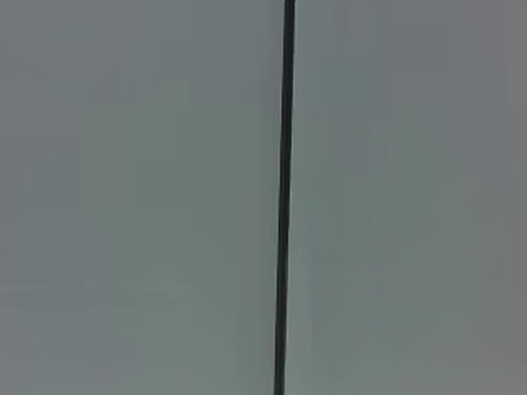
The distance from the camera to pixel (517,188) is 36.9 centimeters.
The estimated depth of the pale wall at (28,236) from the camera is 38.0 centimeters.
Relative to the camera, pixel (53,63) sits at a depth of 37.5 centimeters.
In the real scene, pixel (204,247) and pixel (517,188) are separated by 11.9 centimeters, point to point.
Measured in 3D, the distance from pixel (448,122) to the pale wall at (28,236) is 16.2 centimeters.
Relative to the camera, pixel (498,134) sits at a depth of 36.9 centimeters.
